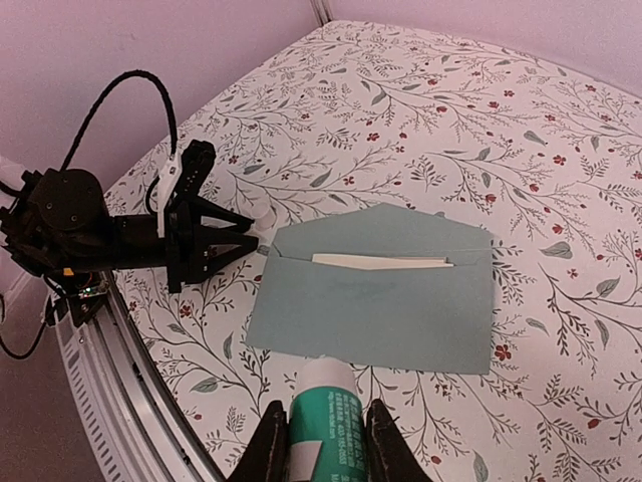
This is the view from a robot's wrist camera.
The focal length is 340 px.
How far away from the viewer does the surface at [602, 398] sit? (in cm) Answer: 18.8 cm.
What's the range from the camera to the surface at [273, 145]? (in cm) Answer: 48.0 cm.
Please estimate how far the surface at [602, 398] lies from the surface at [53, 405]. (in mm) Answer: 614 mm.
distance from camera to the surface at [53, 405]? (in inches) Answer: 12.9 in.
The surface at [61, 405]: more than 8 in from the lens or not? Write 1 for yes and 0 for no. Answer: 1
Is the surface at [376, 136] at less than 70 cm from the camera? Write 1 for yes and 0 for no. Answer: 1
